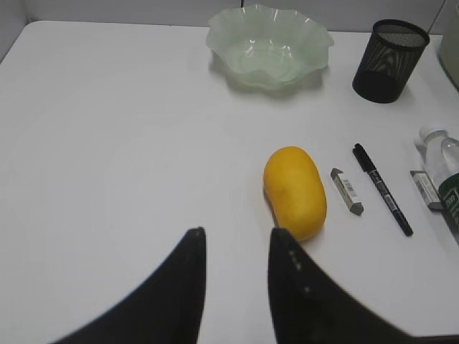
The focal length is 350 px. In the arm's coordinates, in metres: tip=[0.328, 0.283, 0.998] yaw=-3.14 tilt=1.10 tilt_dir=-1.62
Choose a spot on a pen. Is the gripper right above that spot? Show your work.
Pen: at (368, 168)
Spot straight below the gripper: below the image
Error right in the image ≈ 0.199 m
Error up in the image ≈ 0.249 m
Image right, in the arm's axes = (cos(yaw), sin(yaw)) = (cos(-3.14), sin(-3.14)) = (-1.000, -0.002)
Image up, in the arm's axes = (-sin(yaw), cos(yaw)) = (0.002, -1.000)
Move = error right × image right + error up × image up = 0.199 × (-1.000, -0.002) + 0.249 × (0.002, -1.000) = (-0.199, -0.249) m
New position = tip + move = (0.328, 0.283) + (-0.199, -0.249) = (0.129, 0.034) m
Length of the move = √((-0.199)² + (-0.249)²) = 0.319 m
Lined up (within 0.02 m)? 0.319 ≥ 0.02, so no
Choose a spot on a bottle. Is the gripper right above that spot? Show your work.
Bottle: at (442, 154)
Spot straight below the gripper: below the image
Error right in the image ≈ 0.279 m
Error up in the image ≈ 0.251 m
Image right, in the arm's axes = (cos(yaw), sin(yaw)) = (cos(-3.14), sin(-3.14)) = (-1.000, -0.002)
Image up, in the arm's axes = (-sin(yaw), cos(yaw)) = (0.002, -1.000)
Move = error right × image right + error up × image up = 0.279 × (-1.000, -0.002) + 0.251 × (0.002, -1.000) = (-0.278, -0.252) m
New position = tip + move = (0.328, 0.283) + (-0.278, -0.252) = (0.050, 0.031) m
Length of the move = √((-0.278)² + (-0.252)²) = 0.375 m
Lined up (within 0.02 m)? 0.375 ≥ 0.02, so no
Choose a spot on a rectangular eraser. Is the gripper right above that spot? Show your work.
Rectangular eraser: at (353, 201)
Spot straight below the gripper: below the image
Error right in the image ≈ 0.162 m
Error up in the image ≈ 0.189 m
Image right, in the arm's axes = (cos(yaw), sin(yaw)) = (cos(-3.14), sin(-3.14)) = (-1.000, -0.002)
Image up, in the arm's axes = (-sin(yaw), cos(yaw)) = (0.002, -1.000)
Move = error right × image right + error up × image up = 0.162 × (-1.000, -0.002) + 0.189 × (0.002, -1.000) = (-0.162, -0.189) m
New position = tip + move = (0.328, 0.283) + (-0.162, -0.189) = (0.166, 0.094) m
Length of the move = √((-0.162)² + (-0.189)²) = 0.249 m
Lined up (within 0.02 m)? 0.249 ≥ 0.02, so no
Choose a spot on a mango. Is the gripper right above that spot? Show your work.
Mango: at (292, 183)
Spot straight below the gripper: below the image
Error right in the image ≈ 0.081 m
Error up in the image ≈ 0.182 m
Image right, in the arm's axes = (cos(yaw), sin(yaw)) = (cos(-3.14), sin(-3.14)) = (-1.000, -0.002)
Image up, in the arm's axes = (-sin(yaw), cos(yaw)) = (0.002, -1.000)
Move = error right × image right + error up × image up = 0.081 × (-1.000, -0.002) + 0.182 × (0.002, -1.000) = (-0.081, -0.182) m
New position = tip + move = (0.328, 0.283) + (-0.081, -0.182) = (0.247, 0.101) m
Length of the move = √((-0.081)² + (-0.182)²) = 0.199 m
Lined up (within 0.02 m)? 0.199 ≥ 0.02, so no
